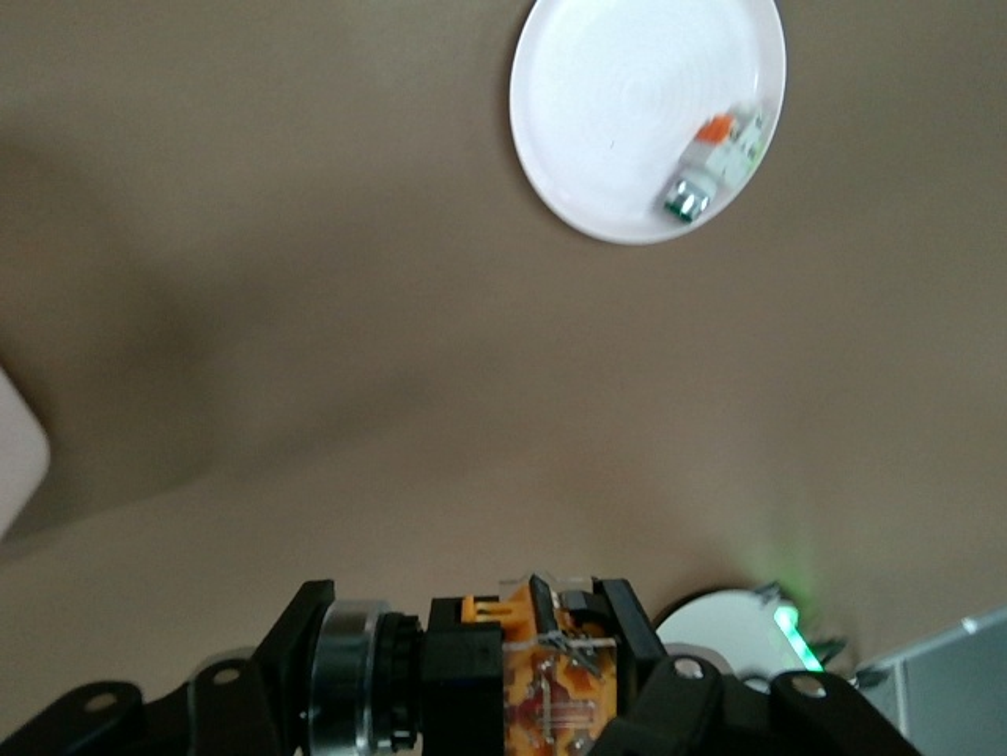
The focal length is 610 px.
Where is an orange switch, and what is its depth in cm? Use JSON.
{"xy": [543, 678], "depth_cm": 12.7}
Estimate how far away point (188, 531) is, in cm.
47.4
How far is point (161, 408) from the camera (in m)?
0.43
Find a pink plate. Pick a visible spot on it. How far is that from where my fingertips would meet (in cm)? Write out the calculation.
Where the fingertips would meet: at (466, 602), depth ~ 16.4 cm
Pink plate: at (630, 111), depth ~ 40.4 cm
Forward = object depth - fingertip depth = 40.4 - 16.4 = 24.0 cm
Right of the fingertips ~ 9.3 cm
Down from the fingertips ~ -23.9 cm
Total distance = sqrt(forward**2 + right**2 + down**2) = sqrt(24.0**2 + 9.3**2 + (-23.9)**2) = 35.1 cm
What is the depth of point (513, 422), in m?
0.49
